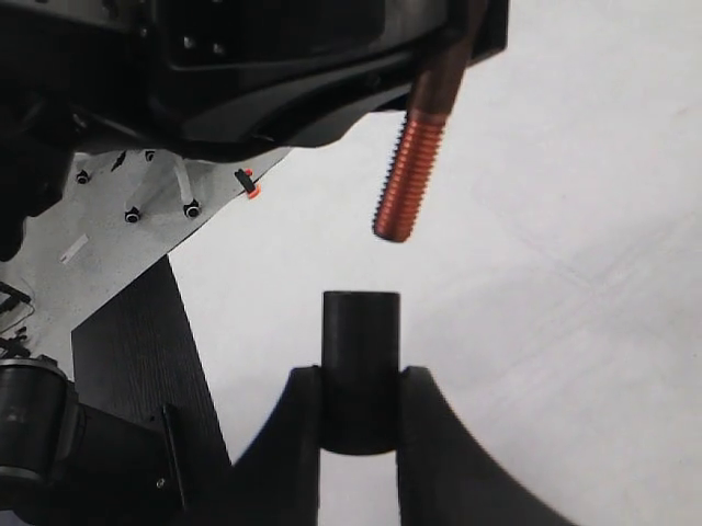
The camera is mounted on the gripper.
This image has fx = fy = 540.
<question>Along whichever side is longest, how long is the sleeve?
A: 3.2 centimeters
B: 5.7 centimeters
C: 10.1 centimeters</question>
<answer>A</answer>
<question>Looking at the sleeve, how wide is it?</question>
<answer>1.6 centimeters</answer>
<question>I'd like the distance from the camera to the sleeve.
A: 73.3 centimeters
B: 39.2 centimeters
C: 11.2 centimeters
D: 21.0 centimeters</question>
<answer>C</answer>
